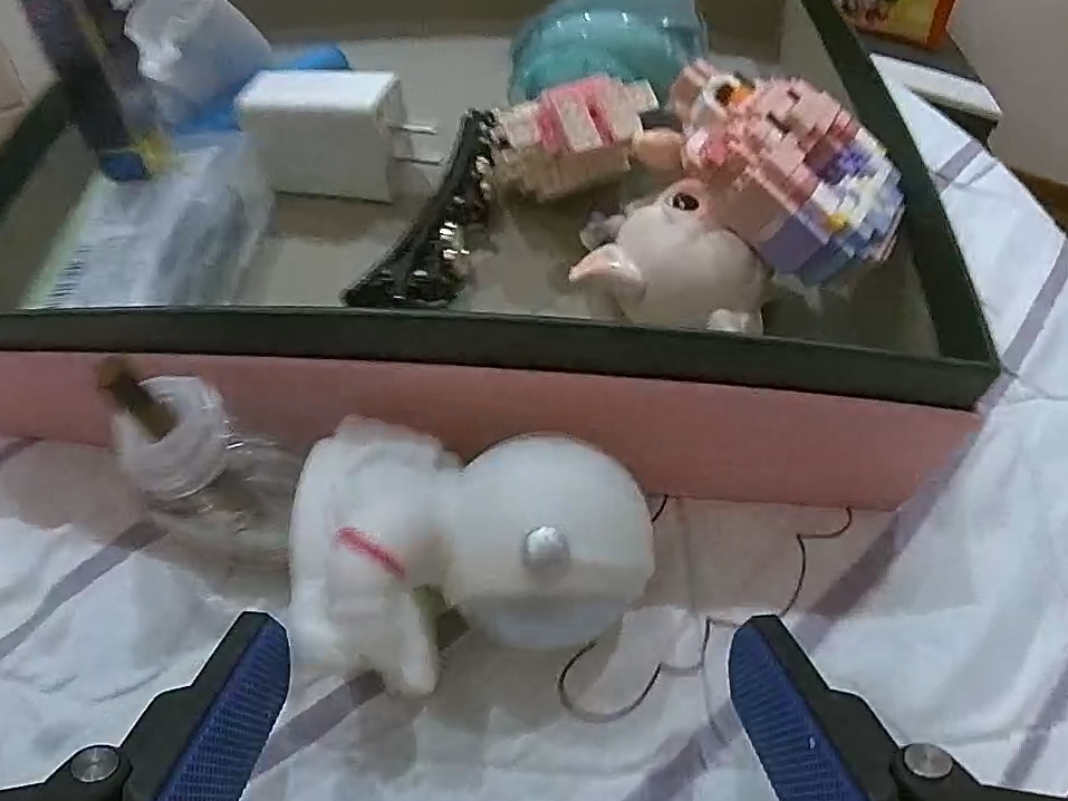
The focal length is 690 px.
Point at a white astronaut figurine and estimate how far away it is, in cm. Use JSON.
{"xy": [540, 540], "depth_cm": 11.1}
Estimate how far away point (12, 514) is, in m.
0.165
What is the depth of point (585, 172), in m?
0.173
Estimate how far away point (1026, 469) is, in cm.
15.4
